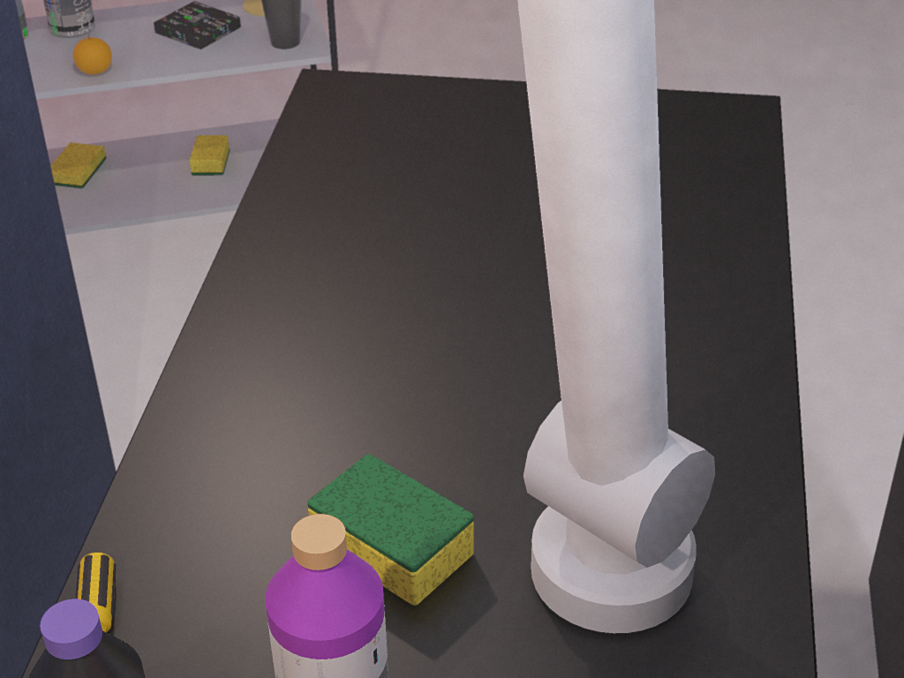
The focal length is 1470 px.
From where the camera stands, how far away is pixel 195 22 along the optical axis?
2.565 m

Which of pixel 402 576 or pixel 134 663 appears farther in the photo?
pixel 402 576

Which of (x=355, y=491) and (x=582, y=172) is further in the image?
(x=355, y=491)

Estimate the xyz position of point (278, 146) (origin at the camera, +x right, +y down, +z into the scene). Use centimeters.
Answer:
(-17.1, -19.0, 144.7)

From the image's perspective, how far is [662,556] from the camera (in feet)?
3.071

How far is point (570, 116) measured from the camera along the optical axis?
704 mm

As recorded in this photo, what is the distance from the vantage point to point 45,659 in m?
0.780

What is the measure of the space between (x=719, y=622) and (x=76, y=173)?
198.0cm

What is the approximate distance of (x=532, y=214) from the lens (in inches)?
52.99

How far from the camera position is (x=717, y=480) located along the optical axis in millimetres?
1072

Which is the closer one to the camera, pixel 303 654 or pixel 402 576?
pixel 303 654

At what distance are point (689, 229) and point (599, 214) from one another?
597 mm

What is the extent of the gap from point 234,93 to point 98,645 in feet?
7.611

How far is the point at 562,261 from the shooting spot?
2.561 ft

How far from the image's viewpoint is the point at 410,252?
1.302 m

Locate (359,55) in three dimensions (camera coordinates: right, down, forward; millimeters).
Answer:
(-195, -600, 3108)

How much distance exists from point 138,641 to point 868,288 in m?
1.754
